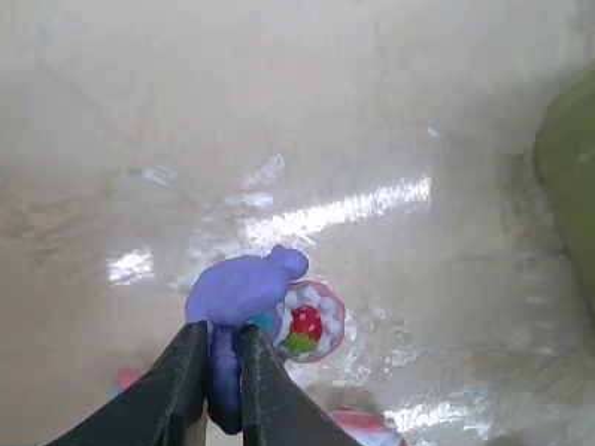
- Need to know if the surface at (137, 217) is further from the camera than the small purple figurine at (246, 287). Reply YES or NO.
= YES
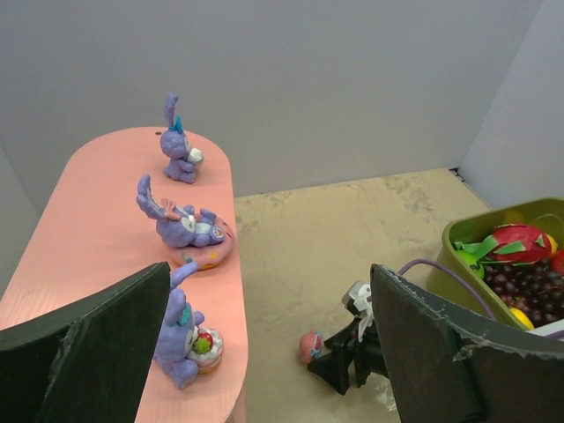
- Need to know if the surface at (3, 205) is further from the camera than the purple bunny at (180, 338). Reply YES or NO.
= YES
